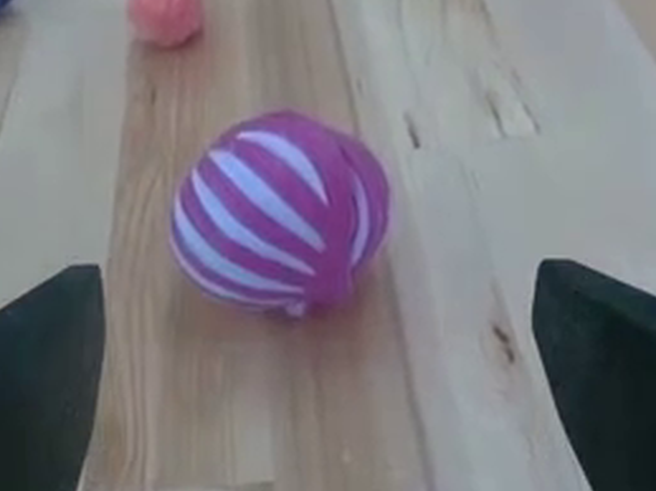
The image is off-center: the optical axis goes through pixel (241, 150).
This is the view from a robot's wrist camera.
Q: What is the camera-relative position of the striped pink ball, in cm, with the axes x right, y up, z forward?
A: [0.9, -0.9, 18.5]
